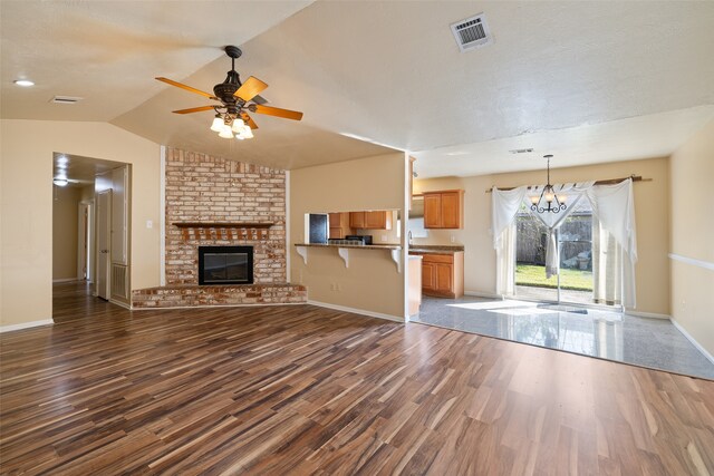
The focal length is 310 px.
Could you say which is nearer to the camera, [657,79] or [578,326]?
[657,79]

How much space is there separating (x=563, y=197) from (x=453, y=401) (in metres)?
4.45

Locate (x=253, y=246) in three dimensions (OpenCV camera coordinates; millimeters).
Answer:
(-1894, 164, 5668)

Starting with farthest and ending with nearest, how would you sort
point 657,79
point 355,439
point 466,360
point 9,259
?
point 9,259, point 466,360, point 657,79, point 355,439

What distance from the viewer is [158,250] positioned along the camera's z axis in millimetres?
5266

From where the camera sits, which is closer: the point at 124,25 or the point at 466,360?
the point at 124,25

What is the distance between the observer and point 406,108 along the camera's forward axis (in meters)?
3.13

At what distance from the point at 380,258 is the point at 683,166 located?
410 centimetres

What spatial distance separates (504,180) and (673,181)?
2.37 meters

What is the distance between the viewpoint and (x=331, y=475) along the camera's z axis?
1.61 meters

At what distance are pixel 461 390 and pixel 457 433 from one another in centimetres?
56

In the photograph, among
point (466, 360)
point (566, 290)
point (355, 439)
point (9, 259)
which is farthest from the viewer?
point (566, 290)

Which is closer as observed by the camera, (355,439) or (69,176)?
(355,439)

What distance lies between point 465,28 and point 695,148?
3513 millimetres

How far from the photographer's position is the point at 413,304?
4.75m

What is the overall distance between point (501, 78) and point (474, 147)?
1938 mm

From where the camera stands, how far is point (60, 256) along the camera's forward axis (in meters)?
7.79

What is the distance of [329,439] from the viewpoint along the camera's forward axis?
6.23 feet

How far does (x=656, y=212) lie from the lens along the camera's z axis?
4.82 metres

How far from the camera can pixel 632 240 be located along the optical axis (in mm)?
4949

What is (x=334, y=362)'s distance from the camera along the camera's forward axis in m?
3.01

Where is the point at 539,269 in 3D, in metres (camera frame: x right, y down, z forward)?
(3.55, 0.61, 6.01)

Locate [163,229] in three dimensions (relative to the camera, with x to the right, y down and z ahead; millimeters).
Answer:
(-3329, -154, 5312)
